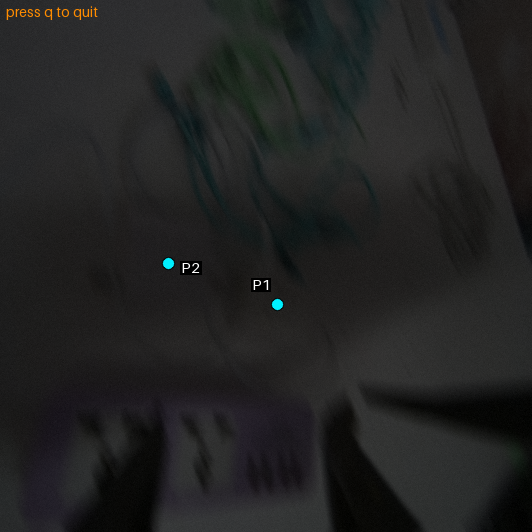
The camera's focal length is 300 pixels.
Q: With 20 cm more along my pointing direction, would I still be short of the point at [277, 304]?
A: No.
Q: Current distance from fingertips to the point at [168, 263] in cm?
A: 10.5 cm.
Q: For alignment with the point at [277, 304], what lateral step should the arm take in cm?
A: 2.8 cm right.
